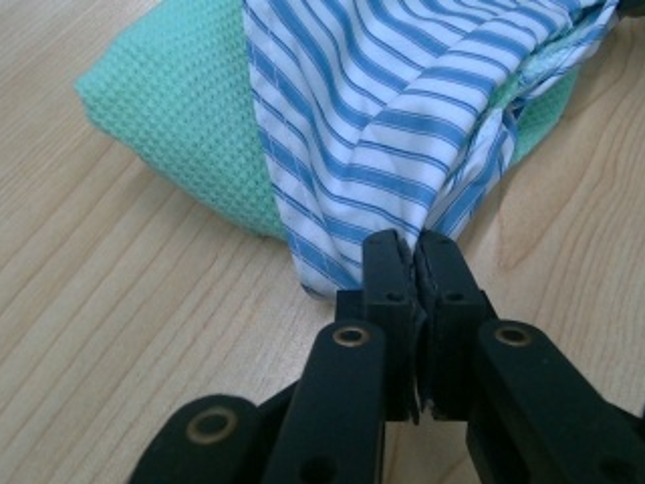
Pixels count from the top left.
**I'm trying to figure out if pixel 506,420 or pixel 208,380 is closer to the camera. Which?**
pixel 506,420

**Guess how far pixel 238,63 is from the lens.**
approx. 4.6 inches

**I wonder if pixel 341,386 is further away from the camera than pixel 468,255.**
nope

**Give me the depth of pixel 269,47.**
approx. 3.7 inches

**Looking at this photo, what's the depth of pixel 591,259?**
approx. 4.5 inches

